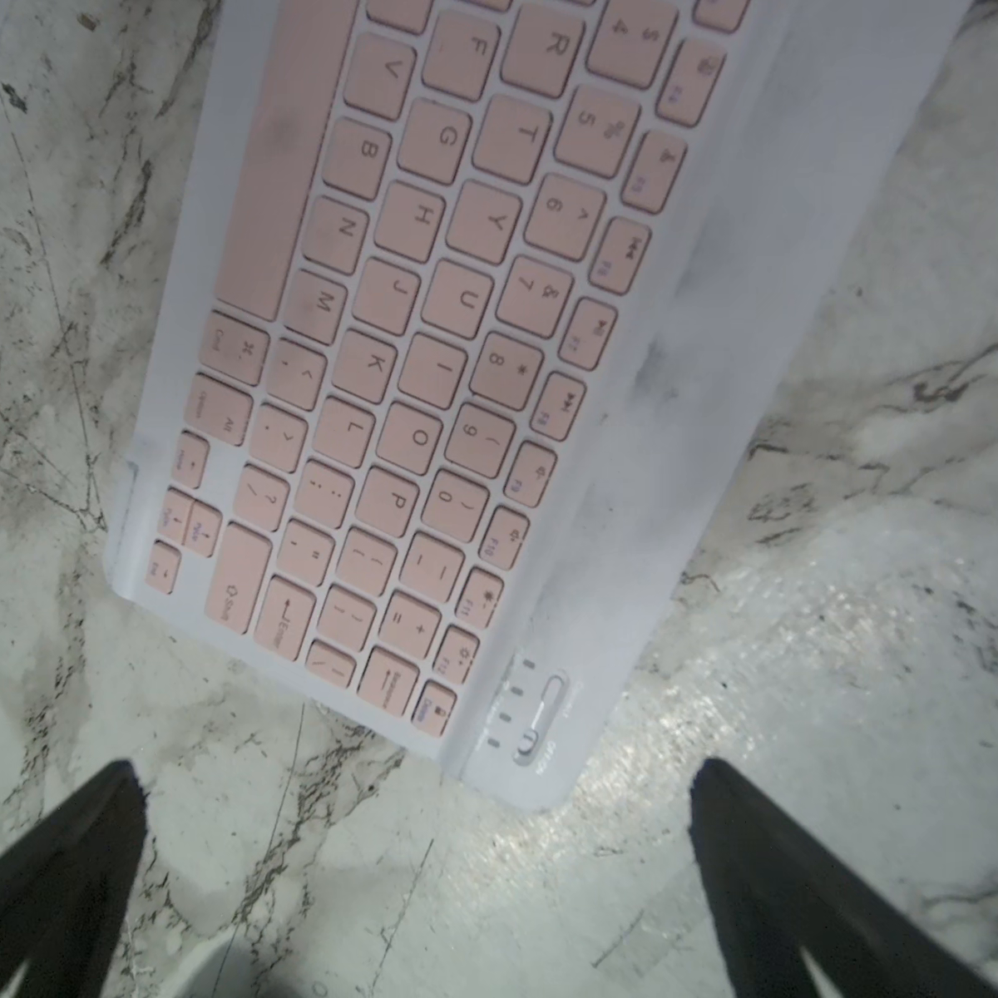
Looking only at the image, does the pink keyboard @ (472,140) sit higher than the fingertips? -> Yes
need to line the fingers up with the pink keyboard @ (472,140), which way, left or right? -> Right
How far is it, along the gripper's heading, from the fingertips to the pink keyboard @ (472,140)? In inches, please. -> 3.7in
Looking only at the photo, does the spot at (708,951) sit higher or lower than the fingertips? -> Lower
